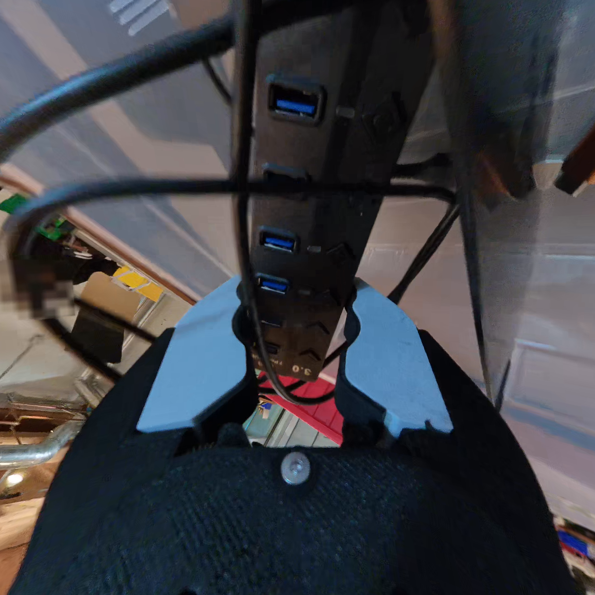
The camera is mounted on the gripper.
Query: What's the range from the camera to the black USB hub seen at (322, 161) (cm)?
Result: Maybe 7.1cm.
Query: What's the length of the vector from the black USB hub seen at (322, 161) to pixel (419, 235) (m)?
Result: The distance is about 0.110m.
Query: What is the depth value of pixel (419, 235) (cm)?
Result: The camera is 15.6cm from pixel (419, 235).
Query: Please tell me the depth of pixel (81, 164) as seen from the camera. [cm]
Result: I'd estimate 10.9cm.
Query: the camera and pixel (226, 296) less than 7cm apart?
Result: nope
